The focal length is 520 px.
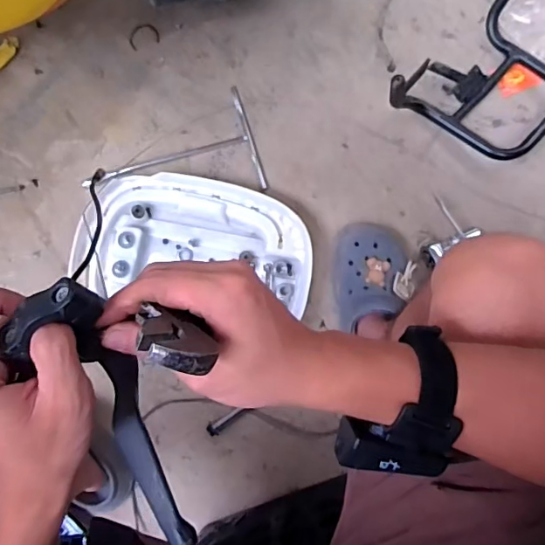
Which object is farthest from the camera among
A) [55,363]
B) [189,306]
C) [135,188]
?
[135,188]

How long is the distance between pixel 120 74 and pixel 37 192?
0.777 ft

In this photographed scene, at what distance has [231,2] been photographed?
2.894 feet

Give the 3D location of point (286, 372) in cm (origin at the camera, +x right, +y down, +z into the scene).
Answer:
(0.7, 5.7, 29.4)

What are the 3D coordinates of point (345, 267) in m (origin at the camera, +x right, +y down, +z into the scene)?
(0.106, -0.006, 0.781)

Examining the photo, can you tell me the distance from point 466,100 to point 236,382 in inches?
28.68

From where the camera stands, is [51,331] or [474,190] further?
[474,190]

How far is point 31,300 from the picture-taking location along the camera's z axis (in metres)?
0.257

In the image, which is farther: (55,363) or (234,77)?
(234,77)

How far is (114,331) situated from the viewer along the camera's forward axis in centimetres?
28.5

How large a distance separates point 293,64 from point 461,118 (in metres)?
0.281

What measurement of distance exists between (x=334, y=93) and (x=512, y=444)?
0.675 meters

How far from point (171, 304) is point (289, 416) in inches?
21.71

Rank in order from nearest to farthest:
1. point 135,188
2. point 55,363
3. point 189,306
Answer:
point 55,363 → point 189,306 → point 135,188

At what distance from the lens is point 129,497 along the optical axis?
74.0 cm

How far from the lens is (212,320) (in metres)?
0.275

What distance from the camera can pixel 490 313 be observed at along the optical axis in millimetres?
351

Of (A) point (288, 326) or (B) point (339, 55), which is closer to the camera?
(A) point (288, 326)

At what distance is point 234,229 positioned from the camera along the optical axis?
81.0cm

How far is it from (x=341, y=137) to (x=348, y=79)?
0.318ft

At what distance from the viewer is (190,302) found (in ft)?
0.905

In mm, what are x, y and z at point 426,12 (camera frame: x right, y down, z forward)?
(247, -420, 876)

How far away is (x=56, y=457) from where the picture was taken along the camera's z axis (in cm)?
26.7
